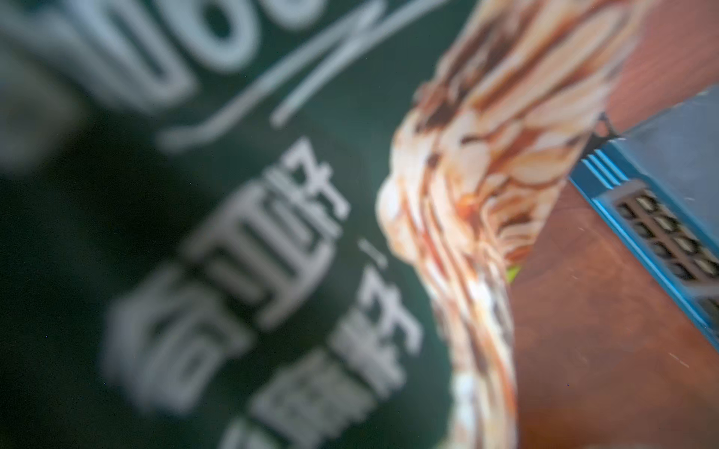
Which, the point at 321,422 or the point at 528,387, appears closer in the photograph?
the point at 321,422

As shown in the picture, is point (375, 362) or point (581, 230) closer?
point (375, 362)

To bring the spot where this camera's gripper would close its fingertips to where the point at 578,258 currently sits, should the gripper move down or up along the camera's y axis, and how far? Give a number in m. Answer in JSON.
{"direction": "up", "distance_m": 0.026}

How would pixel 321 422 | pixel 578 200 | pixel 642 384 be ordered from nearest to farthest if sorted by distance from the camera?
pixel 321 422 < pixel 642 384 < pixel 578 200

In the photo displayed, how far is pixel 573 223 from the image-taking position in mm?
185

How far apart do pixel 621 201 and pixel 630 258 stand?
0.04 metres

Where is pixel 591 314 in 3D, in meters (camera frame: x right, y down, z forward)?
(0.162, 0.058, 0.166)

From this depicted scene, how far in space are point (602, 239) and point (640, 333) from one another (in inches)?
2.27

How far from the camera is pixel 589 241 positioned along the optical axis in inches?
7.08

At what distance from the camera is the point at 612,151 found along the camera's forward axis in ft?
0.53

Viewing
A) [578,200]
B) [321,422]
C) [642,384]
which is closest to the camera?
[321,422]

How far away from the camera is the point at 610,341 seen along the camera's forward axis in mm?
161

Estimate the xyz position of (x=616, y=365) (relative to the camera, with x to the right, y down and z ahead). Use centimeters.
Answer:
(16.9, 8.4, 15.7)

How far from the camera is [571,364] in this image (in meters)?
0.16

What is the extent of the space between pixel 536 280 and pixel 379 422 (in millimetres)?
188

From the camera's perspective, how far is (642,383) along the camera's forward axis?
0.15 meters

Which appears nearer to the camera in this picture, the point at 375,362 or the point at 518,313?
the point at 375,362

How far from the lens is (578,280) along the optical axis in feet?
0.57

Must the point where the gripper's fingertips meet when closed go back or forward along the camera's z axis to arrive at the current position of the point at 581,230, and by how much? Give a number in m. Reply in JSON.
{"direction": "forward", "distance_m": 0.088}

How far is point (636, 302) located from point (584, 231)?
0.162 feet

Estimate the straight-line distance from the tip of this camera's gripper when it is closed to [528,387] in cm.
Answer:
13.9

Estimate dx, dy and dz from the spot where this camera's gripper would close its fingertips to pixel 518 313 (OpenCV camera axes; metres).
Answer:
(0.117, 0.008, 0.076)

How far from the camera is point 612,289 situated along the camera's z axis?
6.68 inches

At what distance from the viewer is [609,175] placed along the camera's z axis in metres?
0.17

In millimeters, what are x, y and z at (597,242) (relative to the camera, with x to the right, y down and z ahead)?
(178, 15, 179)

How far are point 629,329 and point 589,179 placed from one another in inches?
3.76
